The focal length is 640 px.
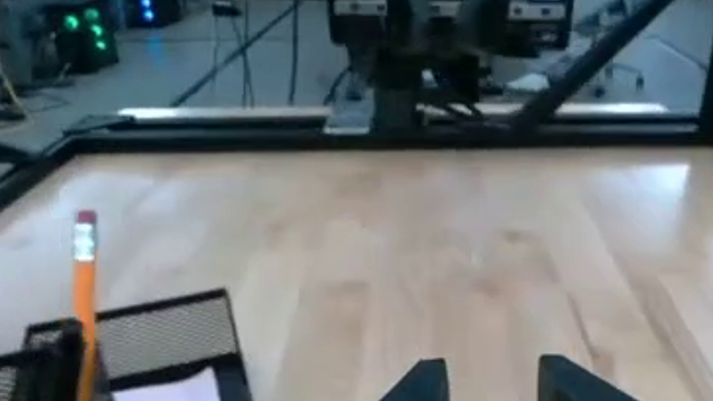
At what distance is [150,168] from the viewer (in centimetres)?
72.0

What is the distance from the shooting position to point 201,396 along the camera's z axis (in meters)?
0.35

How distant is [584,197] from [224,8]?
3.388 ft

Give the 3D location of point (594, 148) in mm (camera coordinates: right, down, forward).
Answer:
(272, -60, 709)

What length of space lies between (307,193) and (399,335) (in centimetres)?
25.4

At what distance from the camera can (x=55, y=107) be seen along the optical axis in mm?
4127

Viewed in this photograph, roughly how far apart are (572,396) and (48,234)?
0.57 metres

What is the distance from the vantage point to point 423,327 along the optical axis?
1.349ft

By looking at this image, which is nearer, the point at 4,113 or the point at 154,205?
the point at 154,205

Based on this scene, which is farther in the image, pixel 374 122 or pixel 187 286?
pixel 374 122

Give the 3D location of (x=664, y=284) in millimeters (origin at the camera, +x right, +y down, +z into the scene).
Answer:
(225, 60, 439)

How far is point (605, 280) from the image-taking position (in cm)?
44.7

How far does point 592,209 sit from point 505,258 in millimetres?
126

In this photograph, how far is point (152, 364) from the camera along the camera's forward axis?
1.227 feet

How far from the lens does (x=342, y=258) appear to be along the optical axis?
0.51m

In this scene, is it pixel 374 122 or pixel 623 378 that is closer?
pixel 623 378

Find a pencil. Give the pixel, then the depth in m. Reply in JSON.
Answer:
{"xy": [83, 358], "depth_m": 0.234}

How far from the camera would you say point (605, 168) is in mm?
651
